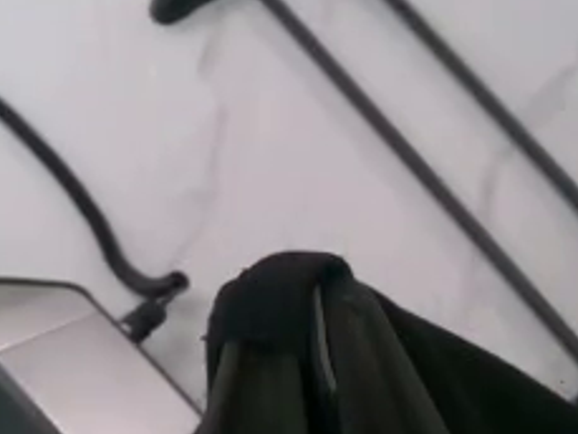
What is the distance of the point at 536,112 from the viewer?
112.3cm

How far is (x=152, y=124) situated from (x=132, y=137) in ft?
0.102

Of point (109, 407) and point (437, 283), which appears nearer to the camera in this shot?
point (109, 407)

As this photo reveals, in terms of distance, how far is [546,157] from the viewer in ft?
3.531

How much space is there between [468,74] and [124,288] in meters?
0.527

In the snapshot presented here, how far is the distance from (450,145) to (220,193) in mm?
306

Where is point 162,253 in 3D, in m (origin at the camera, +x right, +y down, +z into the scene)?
(-0.149, 0.044, 0.952)

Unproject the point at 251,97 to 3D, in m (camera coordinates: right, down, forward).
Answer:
(-0.050, -0.148, 1.054)

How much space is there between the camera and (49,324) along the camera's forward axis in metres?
0.651

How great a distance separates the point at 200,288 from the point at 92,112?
259mm

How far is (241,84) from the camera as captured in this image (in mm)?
1059

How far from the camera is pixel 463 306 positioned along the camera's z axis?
0.988m

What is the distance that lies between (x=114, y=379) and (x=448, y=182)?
564mm

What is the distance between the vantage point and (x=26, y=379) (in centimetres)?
63.1

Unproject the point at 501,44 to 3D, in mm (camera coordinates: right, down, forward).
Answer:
(283, -230, 1158)

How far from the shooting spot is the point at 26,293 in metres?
0.664

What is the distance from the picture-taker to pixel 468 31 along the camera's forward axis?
1157 mm

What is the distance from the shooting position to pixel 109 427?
24.49 inches

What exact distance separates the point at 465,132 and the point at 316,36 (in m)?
0.231
